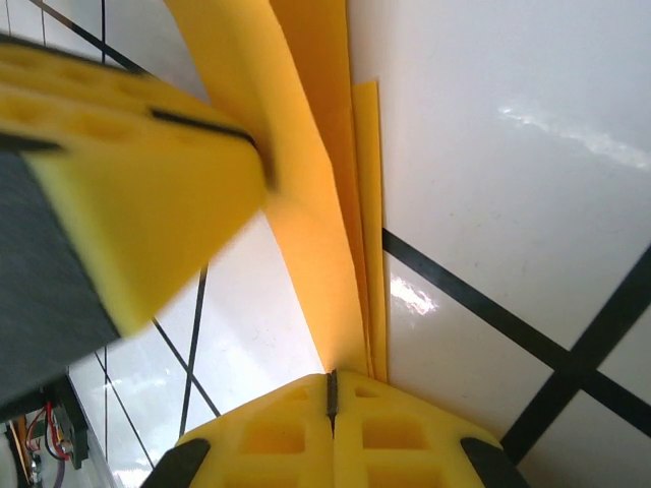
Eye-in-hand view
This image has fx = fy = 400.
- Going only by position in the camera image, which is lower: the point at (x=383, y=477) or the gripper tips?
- the point at (x=383, y=477)
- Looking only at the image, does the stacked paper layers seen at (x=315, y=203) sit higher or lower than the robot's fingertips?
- higher
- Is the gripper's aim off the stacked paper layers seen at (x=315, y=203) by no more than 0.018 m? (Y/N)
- N
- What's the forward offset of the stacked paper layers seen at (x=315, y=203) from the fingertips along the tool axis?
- approx. 1 cm
